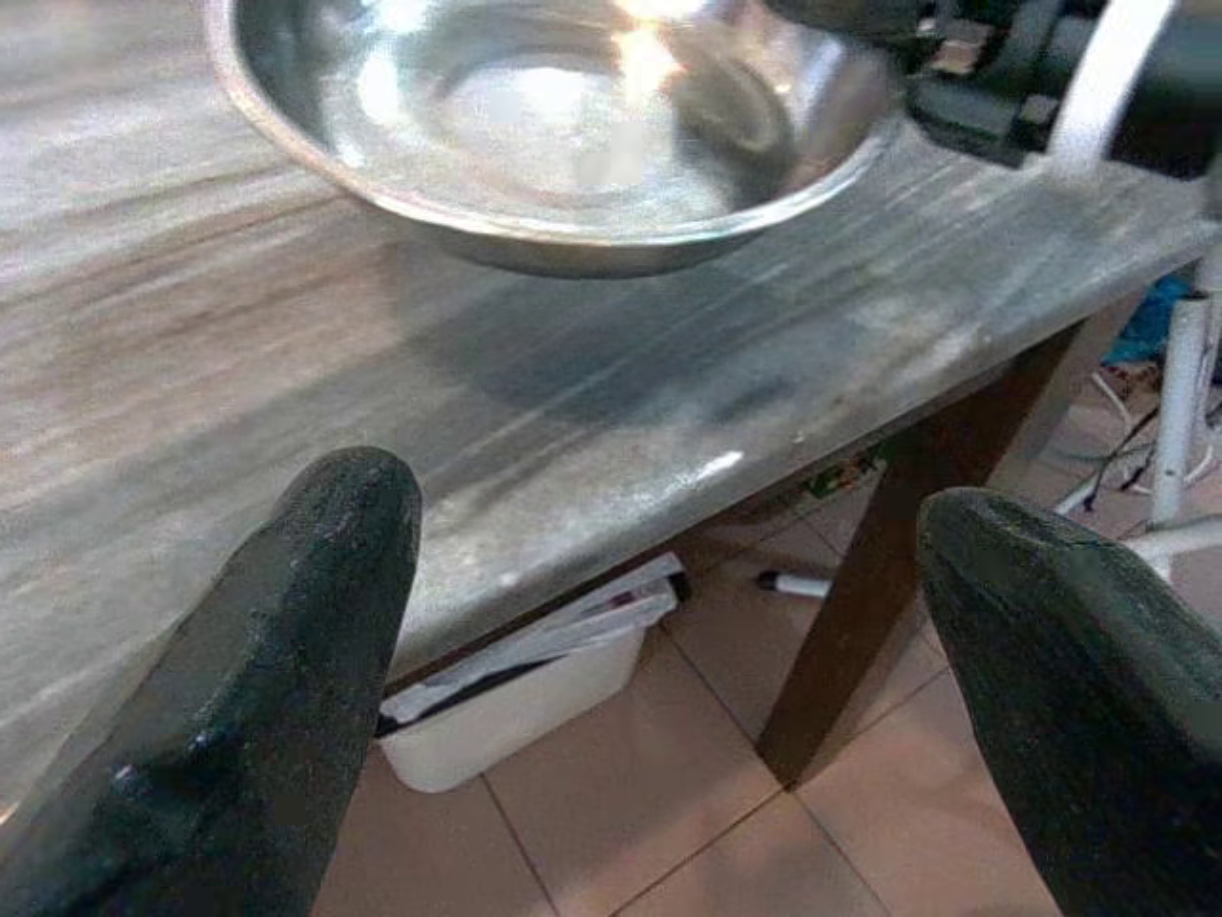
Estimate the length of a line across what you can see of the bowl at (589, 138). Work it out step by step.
Physical span ≈ 13.3 cm
Opposite edges: (272, 138), (890, 138)
Apparent span = 890 - 272 = 618 px
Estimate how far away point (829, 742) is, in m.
0.77
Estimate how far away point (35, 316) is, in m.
0.21
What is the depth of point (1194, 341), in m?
0.68
